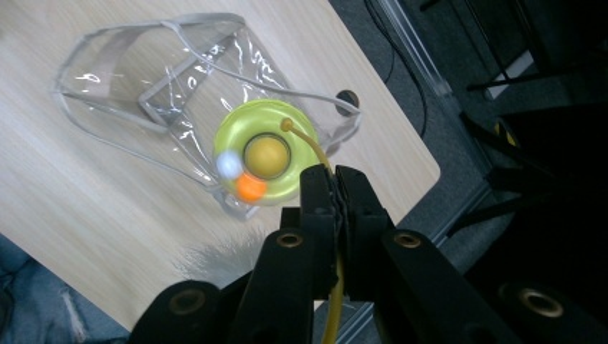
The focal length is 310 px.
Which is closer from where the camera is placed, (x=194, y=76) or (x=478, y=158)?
(x=194, y=76)

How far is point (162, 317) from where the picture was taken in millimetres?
51

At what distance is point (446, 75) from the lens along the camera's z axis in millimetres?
1396

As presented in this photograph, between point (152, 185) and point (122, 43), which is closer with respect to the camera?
point (122, 43)

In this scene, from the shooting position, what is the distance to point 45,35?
414 millimetres

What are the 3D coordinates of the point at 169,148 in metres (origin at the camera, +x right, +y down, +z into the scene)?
(-0.204, -0.036, 0.475)

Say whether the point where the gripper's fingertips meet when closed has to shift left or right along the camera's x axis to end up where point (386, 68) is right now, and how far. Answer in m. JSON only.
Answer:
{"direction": "right", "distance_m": 0.338}

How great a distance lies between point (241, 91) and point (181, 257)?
0.927ft

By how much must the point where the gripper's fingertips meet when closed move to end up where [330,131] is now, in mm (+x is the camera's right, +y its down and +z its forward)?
(39, -79, 444)

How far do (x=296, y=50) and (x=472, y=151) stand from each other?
1263mm

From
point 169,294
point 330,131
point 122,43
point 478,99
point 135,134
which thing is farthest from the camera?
point 478,99

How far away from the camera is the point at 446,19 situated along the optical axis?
1.365 metres

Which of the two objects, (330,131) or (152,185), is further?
(330,131)

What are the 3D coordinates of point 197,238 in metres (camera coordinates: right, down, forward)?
(-0.171, 0.108, 0.500)

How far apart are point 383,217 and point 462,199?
1606 millimetres

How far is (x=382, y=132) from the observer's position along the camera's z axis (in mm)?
593

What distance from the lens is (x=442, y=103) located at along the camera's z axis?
4.604 ft

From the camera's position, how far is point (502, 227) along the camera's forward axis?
4.906 ft

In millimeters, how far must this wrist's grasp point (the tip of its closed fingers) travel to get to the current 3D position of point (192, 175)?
418

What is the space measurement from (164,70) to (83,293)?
34.8 centimetres

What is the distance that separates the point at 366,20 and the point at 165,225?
1136 mm

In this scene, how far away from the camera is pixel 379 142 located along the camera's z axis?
59.3 centimetres

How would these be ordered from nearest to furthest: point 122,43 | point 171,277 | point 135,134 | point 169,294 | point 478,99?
1. point 169,294
2. point 122,43
3. point 135,134
4. point 171,277
5. point 478,99

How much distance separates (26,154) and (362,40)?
115.2 centimetres

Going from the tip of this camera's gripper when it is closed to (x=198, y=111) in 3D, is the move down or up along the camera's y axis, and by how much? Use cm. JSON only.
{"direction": "up", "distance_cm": 10.0}

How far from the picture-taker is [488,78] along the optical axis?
1.470 m

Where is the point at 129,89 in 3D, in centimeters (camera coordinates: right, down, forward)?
(-25.1, -11.9, 44.8)
